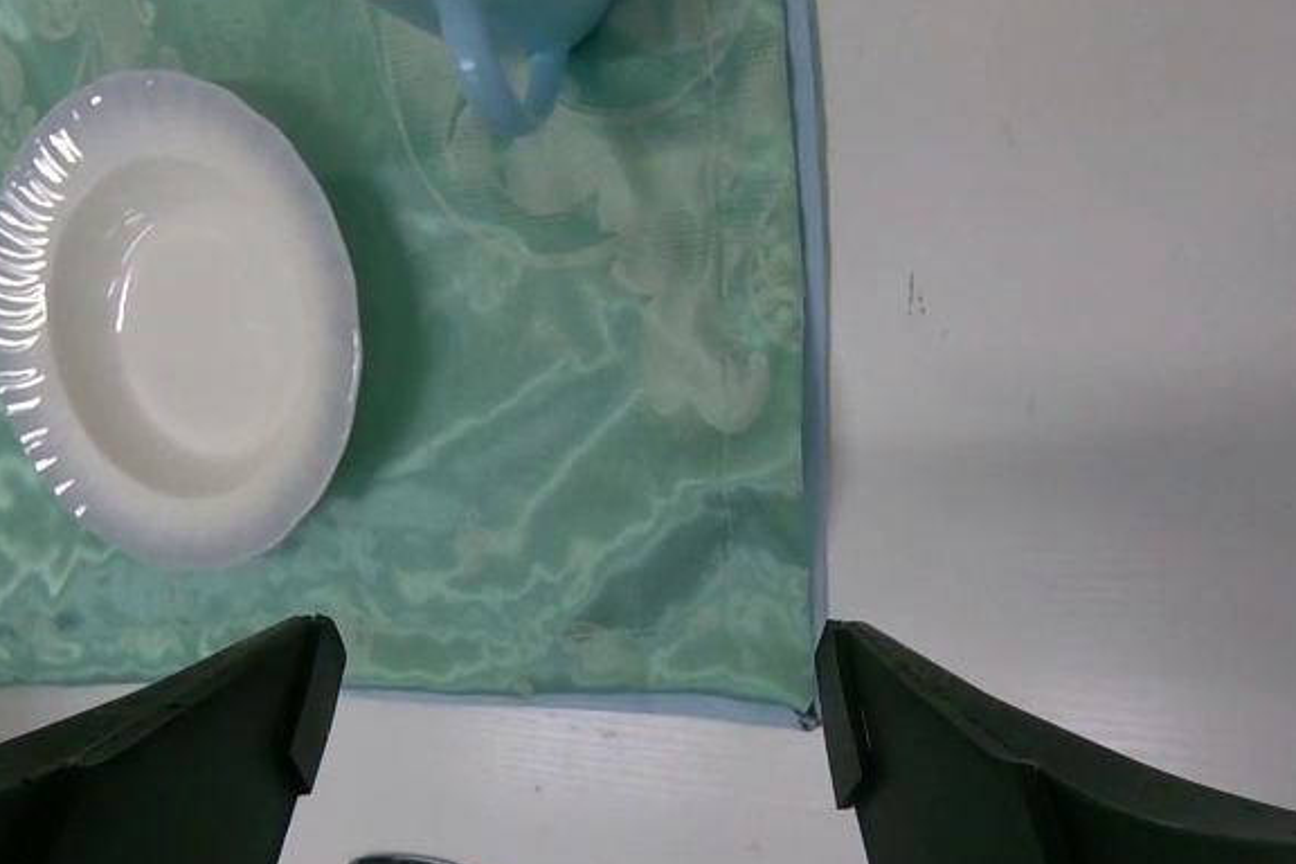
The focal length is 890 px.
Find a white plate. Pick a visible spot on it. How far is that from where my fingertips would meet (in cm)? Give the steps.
Where the fingertips would meet: pixel (574, 638), depth ≈ 14.9 cm
White plate: pixel (172, 307), depth ≈ 40.4 cm
Forward = object depth - fingertip depth = 40.4 - 14.9 = 25.5 cm
Right of the fingertips ≈ -19.6 cm
Down from the fingertips ≈ -11.9 cm
Straight-line distance = sqrt(forward^2 + right^2 + down^2) = sqrt(25.5^2 + (-19.6)^2 + (-11.9)^2) = 34.3 cm
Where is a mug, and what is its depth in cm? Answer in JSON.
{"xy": [482, 25], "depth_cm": 24.8}
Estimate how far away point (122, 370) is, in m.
0.42
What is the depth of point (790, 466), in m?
0.31
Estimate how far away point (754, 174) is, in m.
0.31
